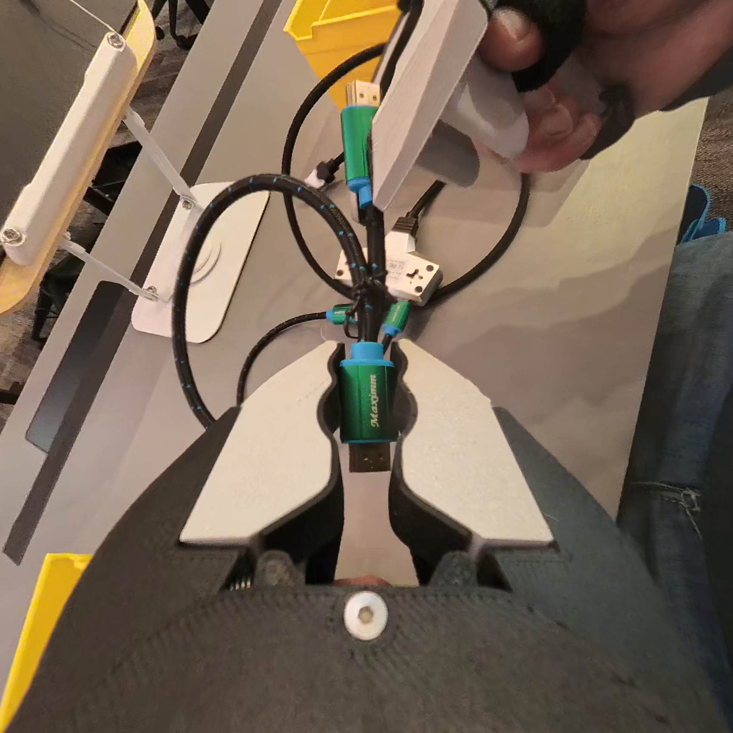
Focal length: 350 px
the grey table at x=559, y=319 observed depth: 27 centimeters
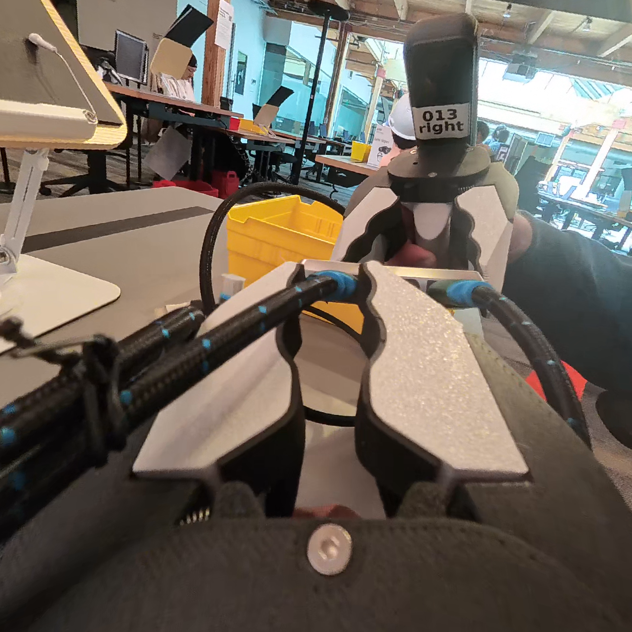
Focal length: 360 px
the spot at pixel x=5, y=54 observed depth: 30 centimeters
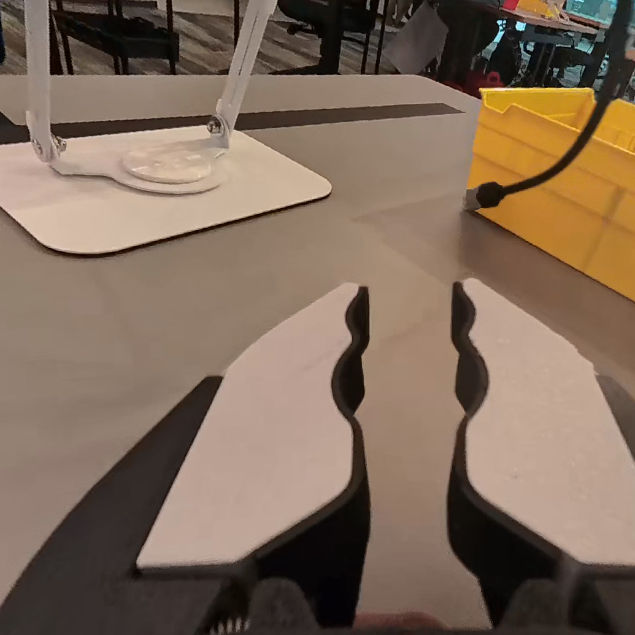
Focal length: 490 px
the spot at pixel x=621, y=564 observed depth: 6 centimeters
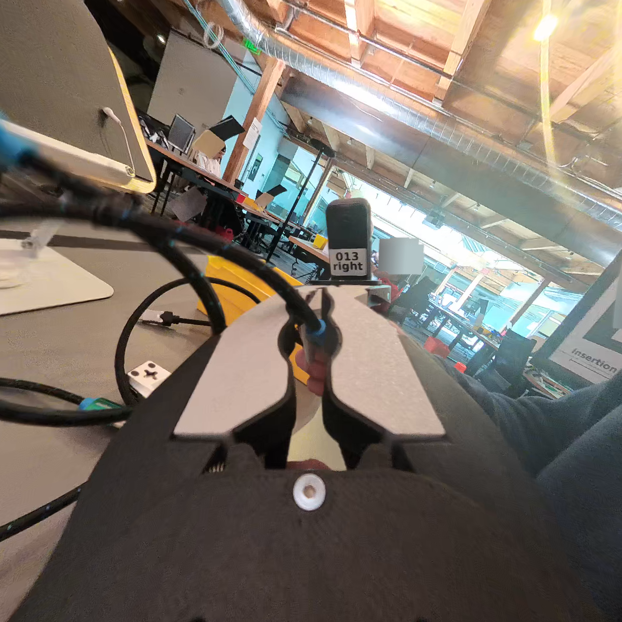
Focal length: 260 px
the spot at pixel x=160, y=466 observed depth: 6 centimeters
